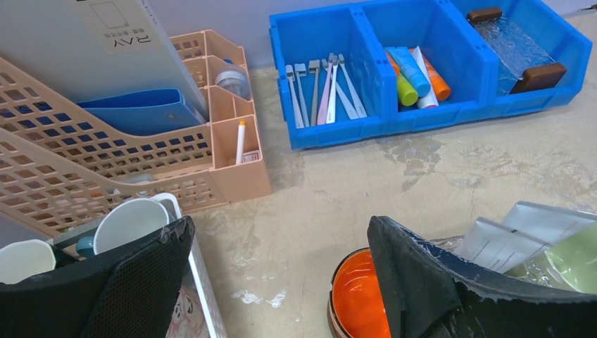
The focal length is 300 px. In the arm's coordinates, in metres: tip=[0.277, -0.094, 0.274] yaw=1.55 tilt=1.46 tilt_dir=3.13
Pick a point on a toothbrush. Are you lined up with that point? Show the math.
Toothbrush: at (359, 107)
Spot straight below the gripper: (311, 321)
Gap right in the image ≈ 0.089 m
Gap up in the image ≈ 0.338 m
Image right, in the arm's axes = (cos(yaw), sin(yaw)) = (cos(1.55), sin(1.55)) = (0.021, 1.000)
Image up, in the arm's axes = (-sin(yaw), cos(yaw)) = (-1.000, 0.021)
Move = gap right * image right + gap up * image up = 0.089 * (0.021, 1.000) + 0.338 * (-1.000, 0.021) = (-0.336, 0.096) m
Target = tip + move = (0.277, -0.094) + (-0.336, 0.096) = (-0.059, 0.002) m
Length of the move = sqrt((-0.336)^2 + 0.096^2) = 0.349 m
Lined up (within 0.02 m)? 0.349 >= 0.02, so no
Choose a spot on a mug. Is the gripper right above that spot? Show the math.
Mug: at (139, 216)
Spot straight below the gripper: (311, 321)
Gap right in the image ≈ -0.195 m
Gap up in the image ≈ 0.096 m
Image right, in the arm's axes = (cos(yaw), sin(yaw)) = (cos(1.55), sin(1.55)) = (0.021, 1.000)
Image up, in the arm's axes = (-sin(yaw), cos(yaw)) = (-1.000, 0.021)
Move = gap right * image right + gap up * image up = -0.195 * (0.021, 1.000) + 0.096 * (-1.000, 0.021) = (-0.100, -0.193) m
Target = tip + move = (0.277, -0.094) + (-0.100, -0.193) = (0.177, -0.287) m
Length of the move = sqrt((-0.100)^2 + (-0.193)^2) = 0.217 m
Lined up (within 0.02 m)? 0.217 >= 0.02, so no
